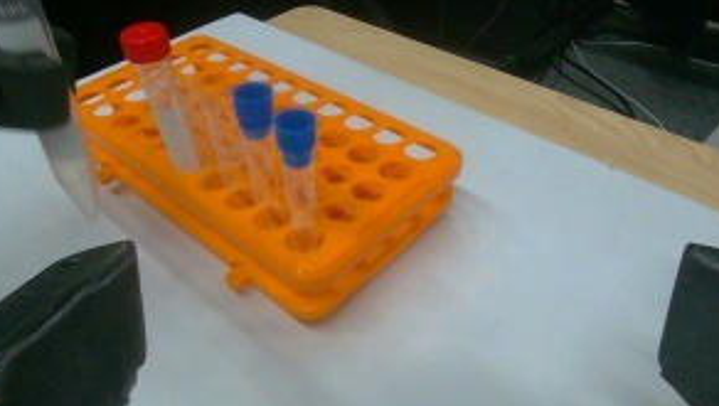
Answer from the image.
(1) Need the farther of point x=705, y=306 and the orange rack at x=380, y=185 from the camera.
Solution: The orange rack at x=380, y=185
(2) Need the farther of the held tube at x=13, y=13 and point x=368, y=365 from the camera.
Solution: Point x=368, y=365
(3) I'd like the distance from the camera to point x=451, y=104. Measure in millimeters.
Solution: Approximately 418 millimeters
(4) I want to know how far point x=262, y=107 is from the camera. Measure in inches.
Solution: Approximately 8.4 inches
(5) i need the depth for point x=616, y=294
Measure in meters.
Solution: Approximately 0.279 meters
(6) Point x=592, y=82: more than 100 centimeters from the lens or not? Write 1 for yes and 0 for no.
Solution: 1
